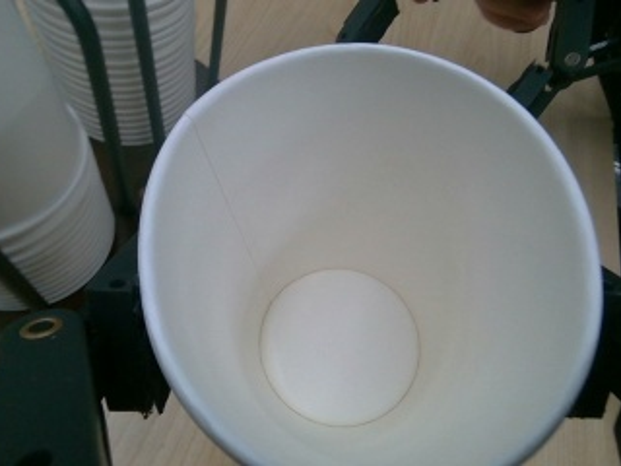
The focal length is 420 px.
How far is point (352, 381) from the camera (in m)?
0.117
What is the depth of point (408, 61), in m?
0.077
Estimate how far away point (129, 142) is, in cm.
23.5
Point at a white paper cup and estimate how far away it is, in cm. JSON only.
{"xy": [371, 294], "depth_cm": 12.8}
